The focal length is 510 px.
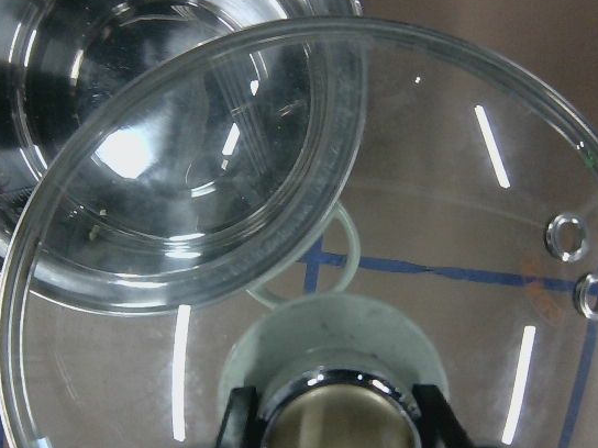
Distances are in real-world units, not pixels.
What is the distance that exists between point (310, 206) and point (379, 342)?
5.14 inches

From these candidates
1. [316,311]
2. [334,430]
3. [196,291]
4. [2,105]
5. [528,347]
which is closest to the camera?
[334,430]

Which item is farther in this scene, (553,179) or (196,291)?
(553,179)

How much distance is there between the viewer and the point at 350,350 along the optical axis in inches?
5.74

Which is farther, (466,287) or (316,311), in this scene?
(466,287)

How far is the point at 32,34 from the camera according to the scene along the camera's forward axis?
12.41 inches

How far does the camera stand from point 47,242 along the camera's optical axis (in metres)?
0.180

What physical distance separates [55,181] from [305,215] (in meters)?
0.130

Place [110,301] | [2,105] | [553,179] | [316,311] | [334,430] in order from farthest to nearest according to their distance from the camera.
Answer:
[553,179] > [2,105] > [110,301] > [316,311] > [334,430]

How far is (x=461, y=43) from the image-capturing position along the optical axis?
7.05 inches

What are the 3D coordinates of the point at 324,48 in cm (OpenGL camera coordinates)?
(1.1, 7.3, -21.5)

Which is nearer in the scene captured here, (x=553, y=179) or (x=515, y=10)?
(x=553, y=179)

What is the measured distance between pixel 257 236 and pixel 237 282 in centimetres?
2.7

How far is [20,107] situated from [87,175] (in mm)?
177

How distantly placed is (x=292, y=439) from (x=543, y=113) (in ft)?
0.466

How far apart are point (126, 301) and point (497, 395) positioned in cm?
32.1

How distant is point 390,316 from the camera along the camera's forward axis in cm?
15.4

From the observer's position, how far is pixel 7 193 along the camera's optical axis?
0.940ft

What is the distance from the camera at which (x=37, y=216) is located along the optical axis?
17.7 centimetres

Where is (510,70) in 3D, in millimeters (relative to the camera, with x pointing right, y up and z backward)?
(75, 54, -181)

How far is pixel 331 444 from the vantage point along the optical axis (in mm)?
125

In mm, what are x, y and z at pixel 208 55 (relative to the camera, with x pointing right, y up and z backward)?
(-32, 59, -179)

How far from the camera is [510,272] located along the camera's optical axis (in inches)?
16.06
